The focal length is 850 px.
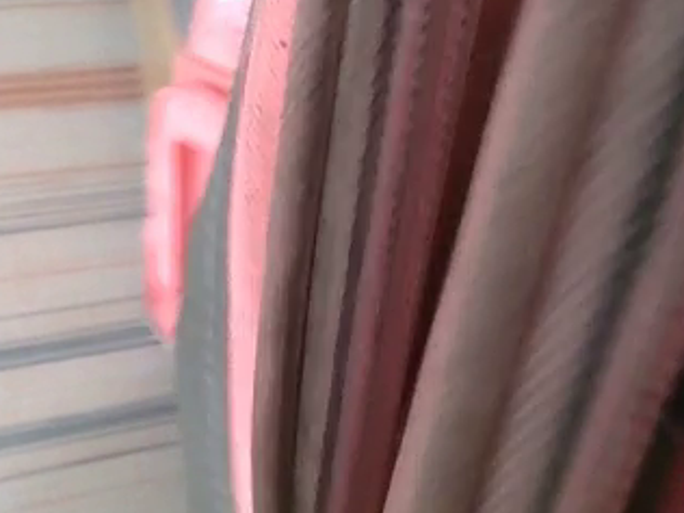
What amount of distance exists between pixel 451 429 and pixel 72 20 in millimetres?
759

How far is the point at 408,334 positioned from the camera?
6.2 cm

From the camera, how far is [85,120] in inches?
29.30

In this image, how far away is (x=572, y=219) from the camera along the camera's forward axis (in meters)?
0.06

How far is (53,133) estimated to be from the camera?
2.402 feet

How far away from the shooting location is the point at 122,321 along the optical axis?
2.469ft

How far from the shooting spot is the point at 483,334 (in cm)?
5.6

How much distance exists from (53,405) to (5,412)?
4.0cm

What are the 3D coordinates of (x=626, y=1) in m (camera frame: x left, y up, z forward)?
(-0.017, 0.015, 0.053)

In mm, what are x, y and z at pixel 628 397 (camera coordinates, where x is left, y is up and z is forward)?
(-19, -9, 56)

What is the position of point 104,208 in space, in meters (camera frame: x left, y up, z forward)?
(0.213, 0.042, 0.749)

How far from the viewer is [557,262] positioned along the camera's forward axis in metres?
0.06

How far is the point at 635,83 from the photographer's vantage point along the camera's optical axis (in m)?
0.05

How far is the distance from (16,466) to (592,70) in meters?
0.75

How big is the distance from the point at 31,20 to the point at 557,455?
761 mm

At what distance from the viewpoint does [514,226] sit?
2.17 inches
